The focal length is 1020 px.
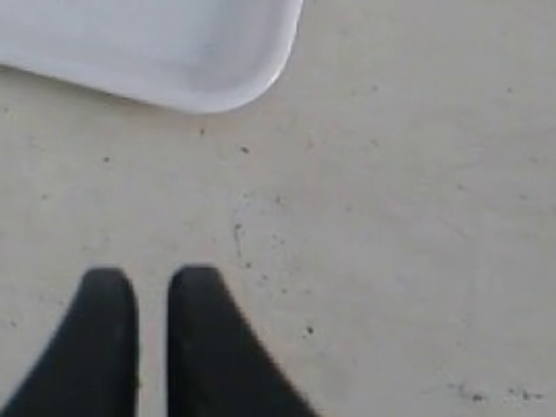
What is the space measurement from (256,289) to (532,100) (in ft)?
0.382

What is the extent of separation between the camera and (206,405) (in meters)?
0.088

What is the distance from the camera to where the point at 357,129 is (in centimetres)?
34.4

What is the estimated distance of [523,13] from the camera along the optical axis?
0.368 metres

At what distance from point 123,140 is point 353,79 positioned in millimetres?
81

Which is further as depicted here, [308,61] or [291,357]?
[308,61]

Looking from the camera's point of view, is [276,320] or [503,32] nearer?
[276,320]

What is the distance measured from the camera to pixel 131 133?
13.12 inches

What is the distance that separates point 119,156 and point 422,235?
0.100 meters

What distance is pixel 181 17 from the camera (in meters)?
0.348

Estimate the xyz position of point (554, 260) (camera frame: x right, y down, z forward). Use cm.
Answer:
(8.6, 1.5, 34.0)

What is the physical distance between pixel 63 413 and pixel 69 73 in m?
0.258

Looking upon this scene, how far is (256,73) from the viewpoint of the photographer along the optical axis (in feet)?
1.114

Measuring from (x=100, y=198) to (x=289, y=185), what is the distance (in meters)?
0.061

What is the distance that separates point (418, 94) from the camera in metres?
0.352

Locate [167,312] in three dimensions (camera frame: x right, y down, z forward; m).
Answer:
(-0.011, 0.010, 0.104)

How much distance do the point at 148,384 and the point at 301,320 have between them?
0.215m

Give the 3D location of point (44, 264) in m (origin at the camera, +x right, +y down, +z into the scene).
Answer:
(-0.072, 0.018, 0.315)

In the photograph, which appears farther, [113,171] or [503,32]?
[503,32]

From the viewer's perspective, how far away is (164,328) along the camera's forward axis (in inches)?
4.19

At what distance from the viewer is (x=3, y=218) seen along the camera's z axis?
31.8cm
